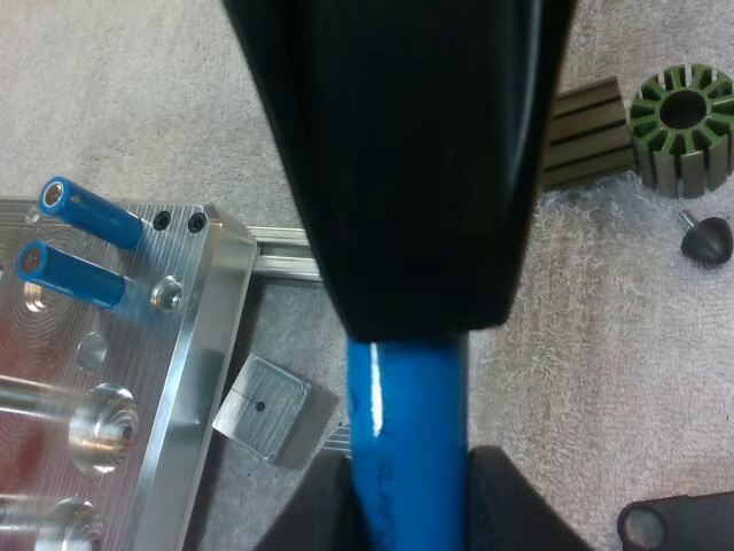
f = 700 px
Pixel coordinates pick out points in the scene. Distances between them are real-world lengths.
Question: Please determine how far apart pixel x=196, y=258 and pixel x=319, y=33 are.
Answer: 272 millimetres

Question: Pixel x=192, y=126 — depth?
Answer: 438 millimetres

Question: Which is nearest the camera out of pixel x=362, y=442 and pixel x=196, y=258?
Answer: Pixel x=362, y=442

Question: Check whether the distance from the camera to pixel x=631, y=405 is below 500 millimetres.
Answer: Yes

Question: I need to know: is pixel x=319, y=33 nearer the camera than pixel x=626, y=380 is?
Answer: Yes

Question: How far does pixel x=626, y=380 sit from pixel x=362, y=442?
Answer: 226 millimetres

